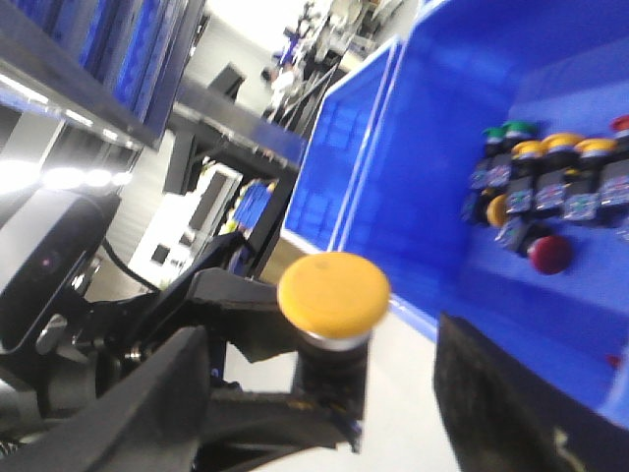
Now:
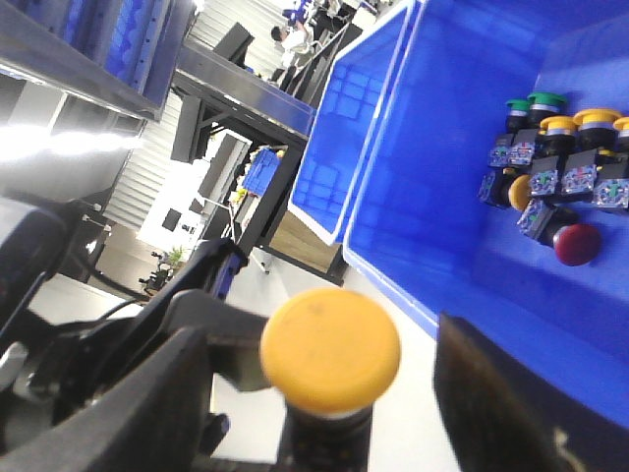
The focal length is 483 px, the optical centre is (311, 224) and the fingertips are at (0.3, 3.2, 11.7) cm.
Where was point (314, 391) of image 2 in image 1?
[324, 321]
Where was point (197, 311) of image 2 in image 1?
[217, 283]
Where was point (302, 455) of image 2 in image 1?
[311, 389]
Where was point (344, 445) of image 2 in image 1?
[345, 382]
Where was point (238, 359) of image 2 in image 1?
[250, 328]
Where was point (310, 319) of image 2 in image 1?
[317, 272]
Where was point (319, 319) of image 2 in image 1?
[325, 272]
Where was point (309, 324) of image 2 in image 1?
[317, 276]
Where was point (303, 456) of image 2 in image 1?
[312, 390]
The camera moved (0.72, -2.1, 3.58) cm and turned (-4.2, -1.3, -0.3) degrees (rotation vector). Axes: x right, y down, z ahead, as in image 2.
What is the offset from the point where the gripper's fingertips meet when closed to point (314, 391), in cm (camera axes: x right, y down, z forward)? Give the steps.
In image 1: (324, 321)
Lens distortion: small
Corrected for the turn = (324, 321) rotated by (4.2, 1.3, 0.3) degrees = (334, 285)
Shift in y = 285 − 391 = -106 px
Pixels from centre = 285 − 224 = 61 px
Depth = (focal length × move down − pixels from centre × move ahead) / shift = (483 × (-2.1) − 61 × 3.58) / (-106) = (-1014.3 − 218.38) / (-106) = -1232.68 / (-106) = 11.6 cm
Right of the camera = (x − centre x) × depth / focal length = (314 − 311) × 11.6 / 483 = 0.1 cm
Down from the camera = (y − centre y) × depth / focal length = (391 − 224) × 11.6 / 483 = 4.0 cm
From the fingertips = (right, down, depth) − fingertips = (0.1, 4.0, 11.6) − (0.3, 3.2, 11.7) = (-0.2, 0.8, -0.1) cm
If I closed now, would that point be between the fingertips? yes
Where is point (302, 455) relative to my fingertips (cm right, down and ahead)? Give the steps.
In image 1: (311, 389)
Lens distortion: small
Corrected for the turn = (311, 389) rotated by (4.2, 1.3, 0.3) degrees = (321, 350)
Shift in y = 350 − 455 = -105 px
Pixels from centre = 350 − 224 = 126 px
Depth = (focal length × move down − pixels from centre × move ahead) / shift = (483 × (-2.1) − 126 × 3.58) / (-105) = (-1014.3 − 451.08) / (-105) = -1465.38 / (-105) = 14.0 cm
Right of the camera = (x − centre x) × depth / focal length = (302 − 311) × 14.0 / 483 = -0.3 cm
Down from the camera = (y − centre y) × depth / focal length = (455 − 224) × 14.0 / 483 = 6.7 cm
From the fingertips = (right, down, depth) − fingertips = (-0.3, 6.7, 14.0) − (0.3, 3.2, 11.7) = (-0.6, 3.5, 2.3) cm
If I closed now, would that point be between the fingertips? no
